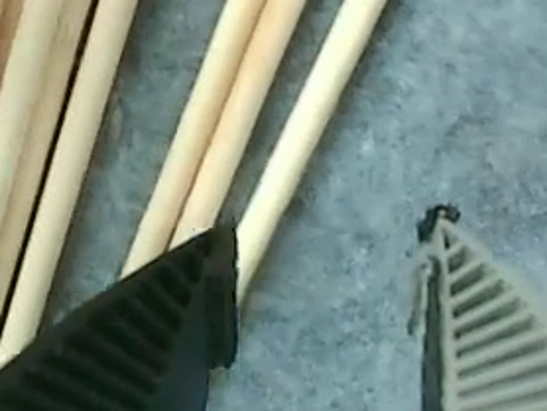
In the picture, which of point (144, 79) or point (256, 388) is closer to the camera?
point (144, 79)

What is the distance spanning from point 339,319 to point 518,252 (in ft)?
0.109

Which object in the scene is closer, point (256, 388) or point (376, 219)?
point (376, 219)

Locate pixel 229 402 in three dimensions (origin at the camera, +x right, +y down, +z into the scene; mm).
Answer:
(-8, 36, 172)

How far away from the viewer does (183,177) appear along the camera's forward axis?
0.475 feet

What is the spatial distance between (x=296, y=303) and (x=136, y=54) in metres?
0.052

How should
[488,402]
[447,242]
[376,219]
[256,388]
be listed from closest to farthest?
[488,402] < [447,242] < [376,219] < [256,388]

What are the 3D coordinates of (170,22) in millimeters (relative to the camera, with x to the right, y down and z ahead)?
(-16, -28, 136)

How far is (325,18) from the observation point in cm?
13.3

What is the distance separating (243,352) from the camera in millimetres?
166

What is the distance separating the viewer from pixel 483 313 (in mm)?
111

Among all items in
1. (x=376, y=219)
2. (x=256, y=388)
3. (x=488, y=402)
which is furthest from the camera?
(x=256, y=388)

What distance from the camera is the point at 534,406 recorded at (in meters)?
0.095

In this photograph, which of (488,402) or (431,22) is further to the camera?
(431,22)

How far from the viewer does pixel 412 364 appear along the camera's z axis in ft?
0.534

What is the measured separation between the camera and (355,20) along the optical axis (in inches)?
5.05

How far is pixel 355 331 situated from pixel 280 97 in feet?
0.151

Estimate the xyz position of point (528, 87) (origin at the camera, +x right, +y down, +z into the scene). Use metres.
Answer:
(0.039, -0.018, 0.134)

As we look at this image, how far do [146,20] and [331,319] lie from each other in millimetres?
62

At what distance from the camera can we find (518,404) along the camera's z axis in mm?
95

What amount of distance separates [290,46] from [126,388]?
6.0 cm

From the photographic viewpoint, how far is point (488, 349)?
0.342 feet

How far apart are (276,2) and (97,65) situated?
0.098ft
